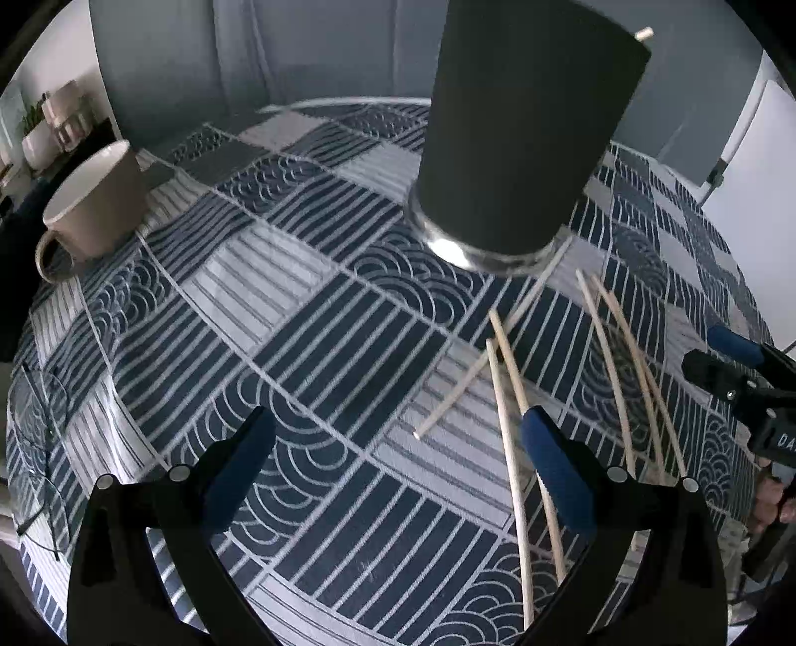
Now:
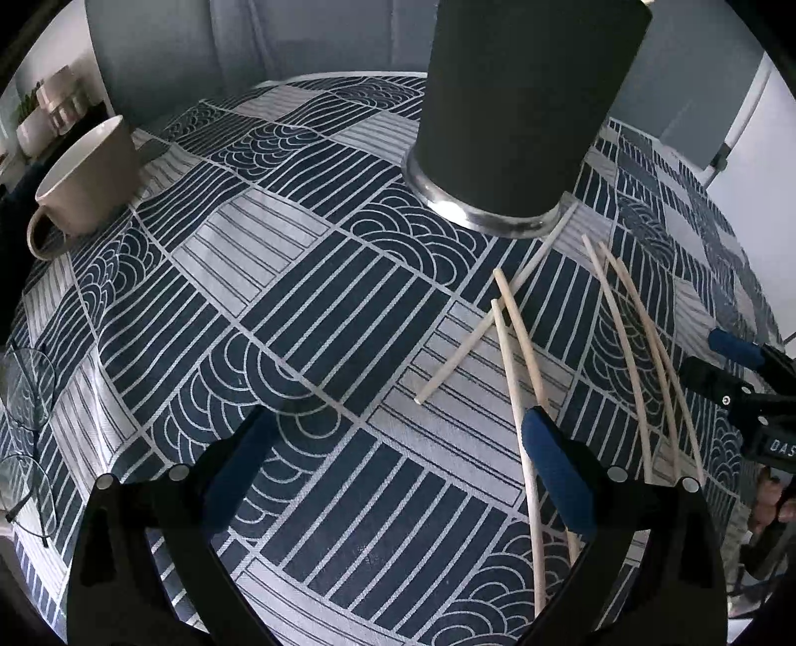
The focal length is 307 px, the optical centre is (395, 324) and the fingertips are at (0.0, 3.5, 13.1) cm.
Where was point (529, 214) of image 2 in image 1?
[524, 252]
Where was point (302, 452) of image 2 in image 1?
[312, 481]
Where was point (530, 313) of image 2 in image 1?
[523, 350]
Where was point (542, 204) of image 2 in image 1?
[538, 241]
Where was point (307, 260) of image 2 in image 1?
[314, 300]
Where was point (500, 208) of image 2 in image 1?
[496, 247]
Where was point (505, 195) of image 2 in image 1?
[502, 231]
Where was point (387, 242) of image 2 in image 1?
[389, 283]
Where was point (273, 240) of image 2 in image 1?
[280, 278]
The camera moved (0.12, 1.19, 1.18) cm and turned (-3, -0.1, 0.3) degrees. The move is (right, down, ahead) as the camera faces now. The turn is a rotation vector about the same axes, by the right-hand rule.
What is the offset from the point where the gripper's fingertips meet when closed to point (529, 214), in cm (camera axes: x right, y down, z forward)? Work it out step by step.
Match in image 1: (524, 252)
Lens distortion: too large to triangulate
Depth by eye ≈ 16.6 cm
Right of the camera ≈ 8.1 cm
Down from the camera ≈ -6.7 cm
From the fingertips = (right, down, depth) − fingertips = (8.1, -6.7, 16.6) − (0.0, 3.5, 13.1) = (8.1, -10.2, 3.5) cm
Between the fingers? no
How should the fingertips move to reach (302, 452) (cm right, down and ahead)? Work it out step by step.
Match in image 1: (312, 481)
Lens distortion: too large to triangulate
Depth by eye ≈ 11.2 cm
Right of the camera ≈ -3.7 cm
Down from the camera ≈ 5.2 cm
From the fingertips = (right, down, depth) − fingertips = (-3.7, 5.2, 11.2) − (0.0, 3.5, 13.1) = (-3.7, 1.7, -1.9) cm
Between the fingers? maybe
